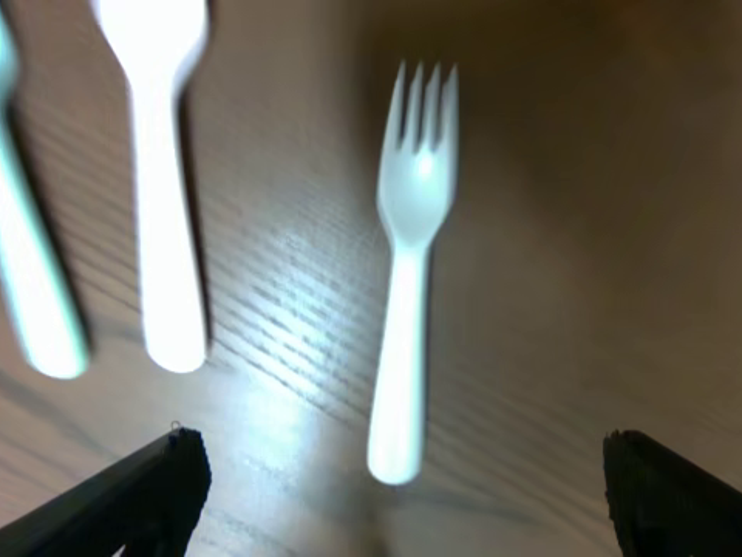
1. Estimate depth: the white spoon at column 155, row 30.
165 millimeters
2. Identify whether the white spoon at column 155, row 30 is left or right of the gripper in the image.
left
3. For alignment with the white spoon at column 155, row 30, how much vertical motion in the tool frame does the gripper need?
74 millimeters up
